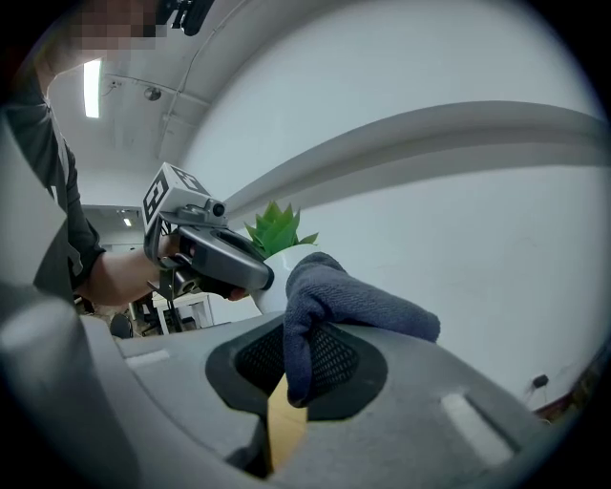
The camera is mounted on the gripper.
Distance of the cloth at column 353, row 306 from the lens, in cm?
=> 8 centimeters
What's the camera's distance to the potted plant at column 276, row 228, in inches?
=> 6 inches
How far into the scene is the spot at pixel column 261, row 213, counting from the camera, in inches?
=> 33 inches
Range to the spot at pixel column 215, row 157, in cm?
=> 90 centimeters
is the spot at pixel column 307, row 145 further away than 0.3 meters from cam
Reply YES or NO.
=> YES
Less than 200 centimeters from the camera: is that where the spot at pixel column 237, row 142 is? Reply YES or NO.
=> YES
